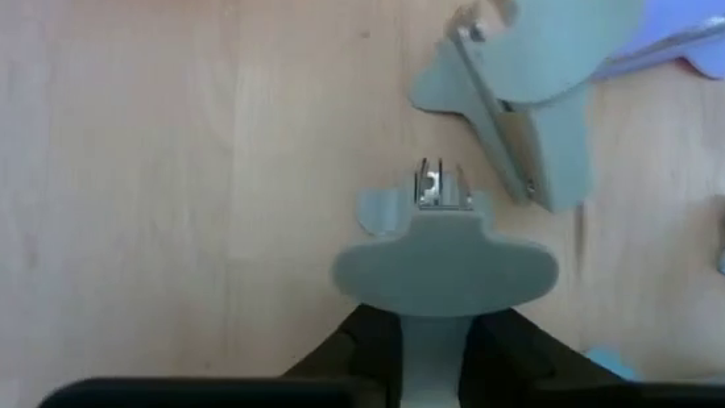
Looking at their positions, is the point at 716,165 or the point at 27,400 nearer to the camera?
the point at 27,400

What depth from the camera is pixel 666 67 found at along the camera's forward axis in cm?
13.0

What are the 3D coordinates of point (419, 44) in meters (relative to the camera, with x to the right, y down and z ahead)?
(0.017, -0.047, 0.127)

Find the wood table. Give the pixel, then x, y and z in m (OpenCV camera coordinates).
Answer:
[156, 177], at (-0.054, -0.007, 0.115)

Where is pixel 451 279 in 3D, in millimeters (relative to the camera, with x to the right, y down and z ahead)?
(16, 14, 77)

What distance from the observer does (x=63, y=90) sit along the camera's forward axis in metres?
0.118

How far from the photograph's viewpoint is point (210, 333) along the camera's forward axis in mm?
108

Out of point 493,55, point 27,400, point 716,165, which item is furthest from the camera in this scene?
point 716,165

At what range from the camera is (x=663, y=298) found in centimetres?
11.6

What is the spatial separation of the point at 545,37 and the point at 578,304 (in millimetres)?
73

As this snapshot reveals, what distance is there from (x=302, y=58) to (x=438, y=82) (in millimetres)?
40

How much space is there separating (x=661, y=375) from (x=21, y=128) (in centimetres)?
18.5

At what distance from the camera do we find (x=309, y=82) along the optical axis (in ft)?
0.403

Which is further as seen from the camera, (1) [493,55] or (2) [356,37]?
(2) [356,37]

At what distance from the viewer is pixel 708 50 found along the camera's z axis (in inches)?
4.99

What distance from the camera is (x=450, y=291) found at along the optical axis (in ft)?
0.254

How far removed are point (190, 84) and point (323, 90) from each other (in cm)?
3.6

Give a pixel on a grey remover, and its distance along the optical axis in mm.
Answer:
[444,263], 76 mm

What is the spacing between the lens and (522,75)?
0.082m
